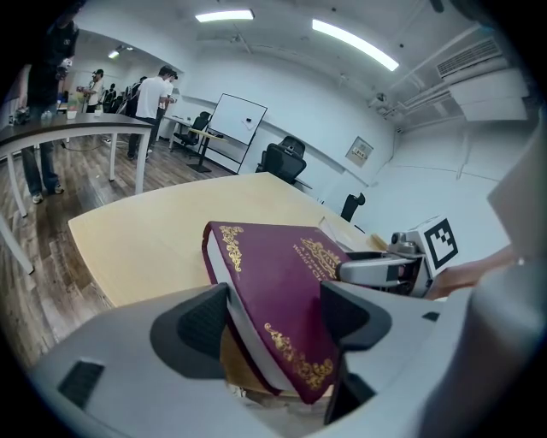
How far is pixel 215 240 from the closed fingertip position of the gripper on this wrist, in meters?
0.07

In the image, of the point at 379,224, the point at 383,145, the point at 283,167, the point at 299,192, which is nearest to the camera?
the point at 299,192

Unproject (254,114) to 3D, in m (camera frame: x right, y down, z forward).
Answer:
(-0.408, -2.211, 2.213)

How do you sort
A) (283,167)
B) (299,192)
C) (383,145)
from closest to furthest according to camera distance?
(299,192) < (283,167) < (383,145)

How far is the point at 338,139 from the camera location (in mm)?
2265

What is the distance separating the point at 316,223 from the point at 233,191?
1.009 ft

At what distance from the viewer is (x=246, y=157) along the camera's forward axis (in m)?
2.83

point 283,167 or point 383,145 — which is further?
point 383,145

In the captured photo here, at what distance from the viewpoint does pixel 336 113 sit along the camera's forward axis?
205.3 centimetres

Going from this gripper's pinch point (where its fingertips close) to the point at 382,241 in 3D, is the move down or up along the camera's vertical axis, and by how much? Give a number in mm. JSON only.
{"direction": "down", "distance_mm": 48}

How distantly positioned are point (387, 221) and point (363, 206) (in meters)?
0.81

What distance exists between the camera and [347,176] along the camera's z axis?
253.8cm

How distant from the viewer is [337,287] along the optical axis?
7.7 cm

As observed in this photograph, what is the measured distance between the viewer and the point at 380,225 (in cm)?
175.7

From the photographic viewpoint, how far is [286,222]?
1.075ft

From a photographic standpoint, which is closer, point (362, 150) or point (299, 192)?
point (299, 192)

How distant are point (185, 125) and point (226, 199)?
12.290 ft

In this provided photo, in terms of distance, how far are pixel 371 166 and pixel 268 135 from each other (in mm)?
2373

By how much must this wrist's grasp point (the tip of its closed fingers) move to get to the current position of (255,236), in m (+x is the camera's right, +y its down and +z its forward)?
(-0.027, -0.037, 0.022)

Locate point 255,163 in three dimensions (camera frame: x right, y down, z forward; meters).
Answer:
(-0.420, -1.327, 2.852)

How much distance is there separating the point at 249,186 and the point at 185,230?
1.025 feet

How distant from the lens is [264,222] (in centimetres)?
26.8

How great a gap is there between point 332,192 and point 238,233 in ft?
9.95

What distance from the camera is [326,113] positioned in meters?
2.10

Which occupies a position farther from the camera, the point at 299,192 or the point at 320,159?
the point at 320,159

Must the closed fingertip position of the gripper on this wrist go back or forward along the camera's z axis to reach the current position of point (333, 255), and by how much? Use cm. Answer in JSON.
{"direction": "forward", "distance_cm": 7.5}

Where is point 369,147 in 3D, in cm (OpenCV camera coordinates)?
(205.8, -156.8, 217.0)
